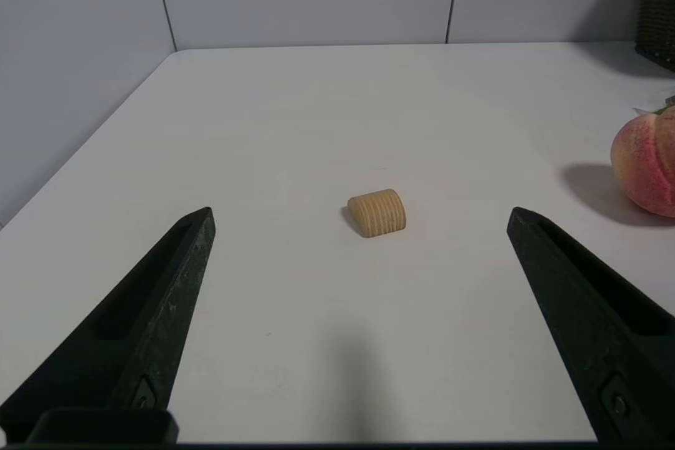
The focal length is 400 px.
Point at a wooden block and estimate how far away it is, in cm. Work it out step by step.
Location: (377, 212)
Opposite edges: (354, 219), (403, 206)
Size in the image = sqrt((403 - 354)**2 + (219 - 206)**2) = 51 px
True size ~ 3.7 cm
Depth = focal length * true size / size in the image = 400 * 3.7 / 51 = 29.0 cm
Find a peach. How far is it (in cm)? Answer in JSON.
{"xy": [672, 160], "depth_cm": 26.7}
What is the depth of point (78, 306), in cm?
26.1
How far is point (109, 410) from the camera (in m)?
0.064
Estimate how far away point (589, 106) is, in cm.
44.3
